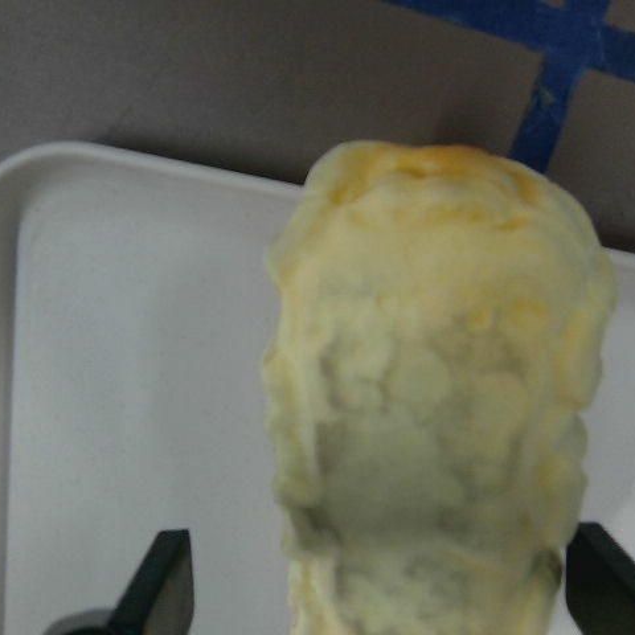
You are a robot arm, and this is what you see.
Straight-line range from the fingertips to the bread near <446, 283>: 8.3 cm.
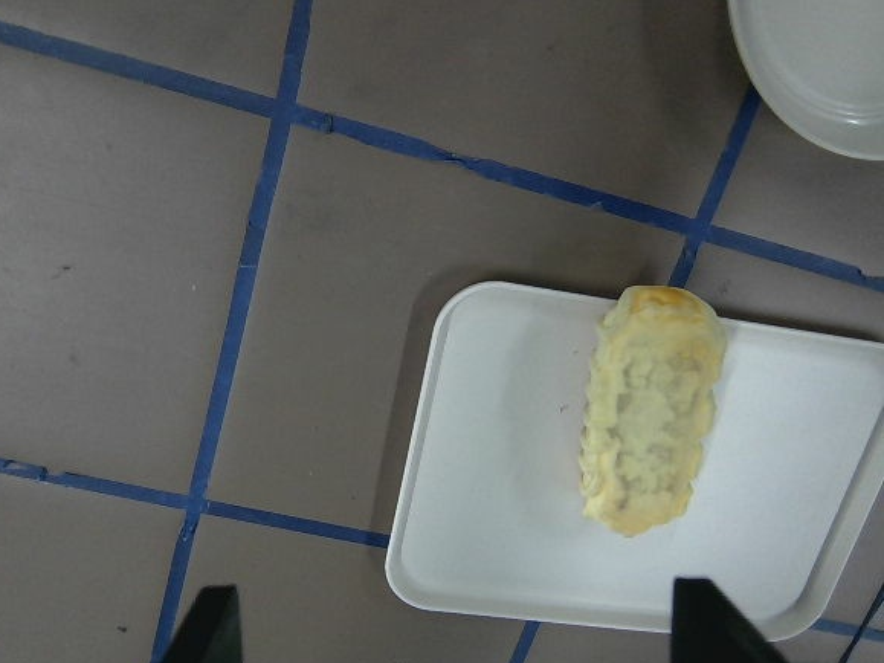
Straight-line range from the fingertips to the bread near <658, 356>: 24.3 cm.
